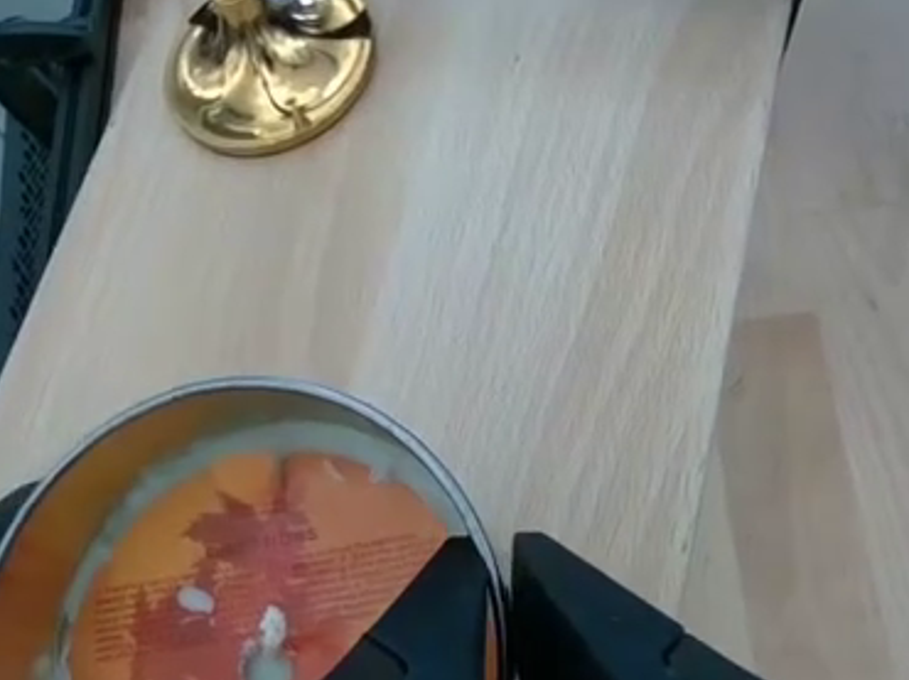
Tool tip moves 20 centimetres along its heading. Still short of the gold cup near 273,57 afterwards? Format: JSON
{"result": false}

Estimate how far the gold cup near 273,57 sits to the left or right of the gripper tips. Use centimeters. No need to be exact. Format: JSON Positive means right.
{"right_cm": -5}

